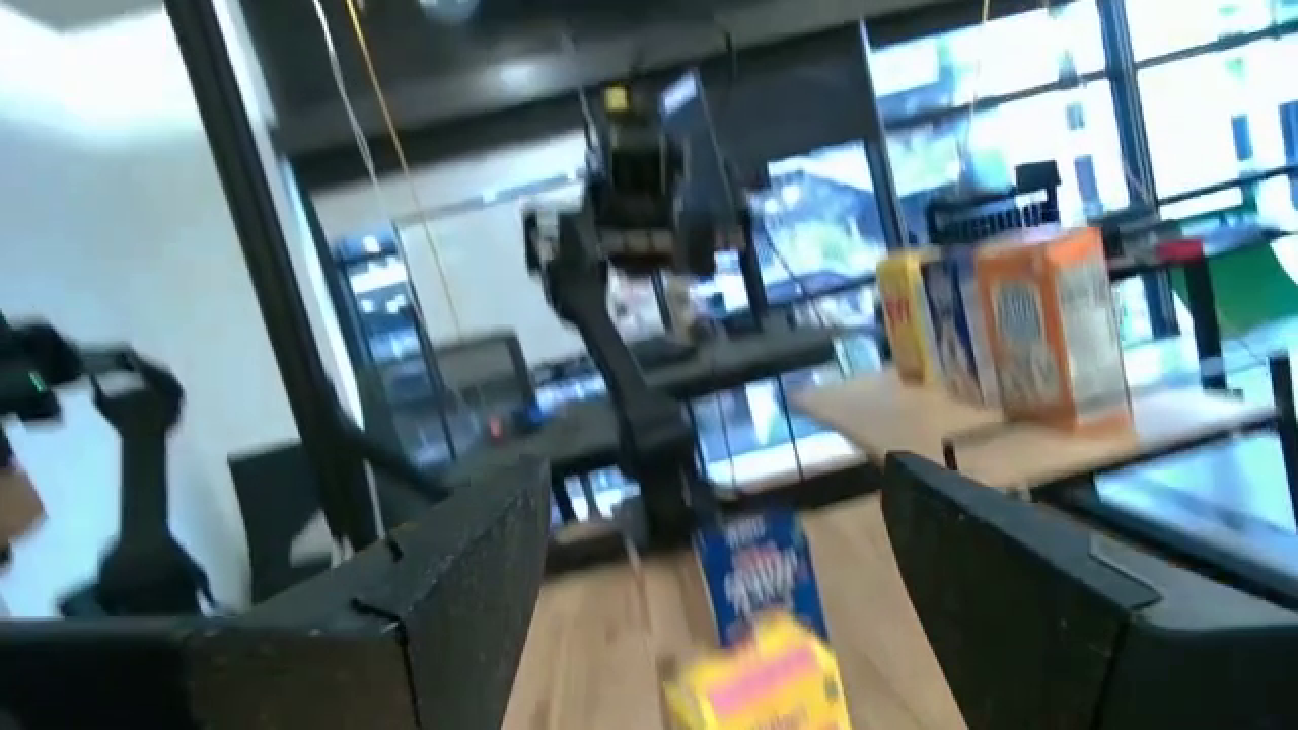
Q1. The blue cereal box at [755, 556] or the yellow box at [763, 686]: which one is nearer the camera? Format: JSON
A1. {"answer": "yellow box"}

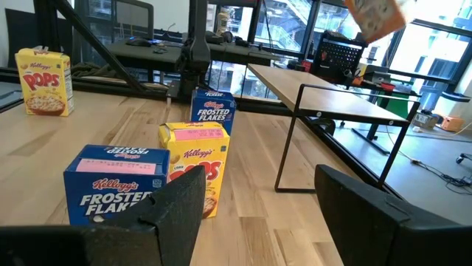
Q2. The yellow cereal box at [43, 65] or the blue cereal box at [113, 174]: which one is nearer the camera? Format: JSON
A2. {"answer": "blue cereal box"}

